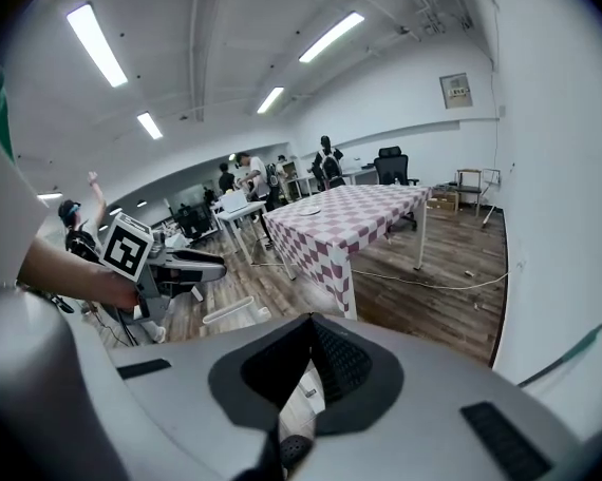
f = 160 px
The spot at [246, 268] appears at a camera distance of two hundred nineteen centimetres.
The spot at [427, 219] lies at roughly one hundred ninety-five centimetres from the camera.
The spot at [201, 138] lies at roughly three hundred seventy-one centimetres from the camera.
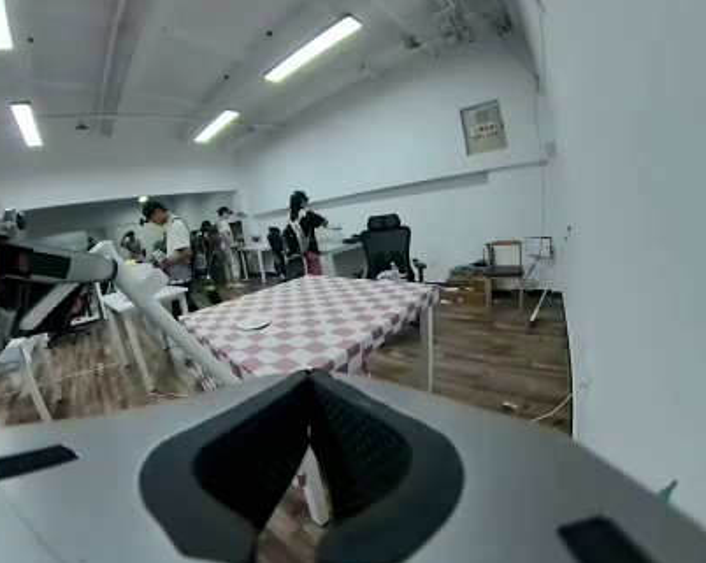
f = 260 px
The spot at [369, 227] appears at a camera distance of two hundred seventy-six centimetres.
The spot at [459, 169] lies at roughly two hundred eighty-eight centimetres from the camera.
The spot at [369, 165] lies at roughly three hundred fifty-one centimetres from the camera.
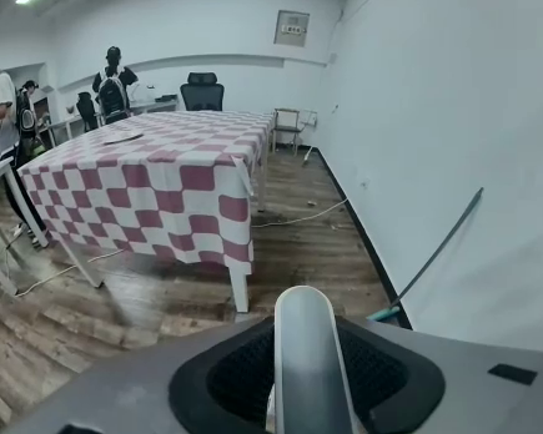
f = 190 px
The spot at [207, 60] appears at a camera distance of two hundred fifty-one centimetres.
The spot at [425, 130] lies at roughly seventy-two centimetres from the camera.
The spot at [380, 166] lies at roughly one hundred sixteen centimetres from the camera.
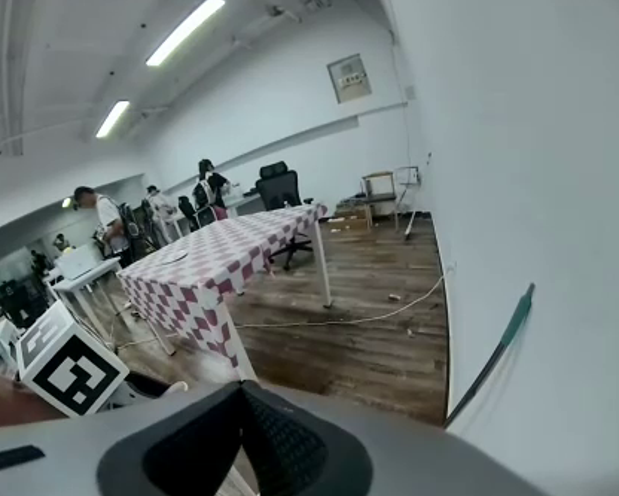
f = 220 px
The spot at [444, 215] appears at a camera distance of one hundred sixty-five centimetres.
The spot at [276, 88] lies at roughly three hundred centimetres from the camera.
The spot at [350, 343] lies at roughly one hundred thirty centimetres from the camera.
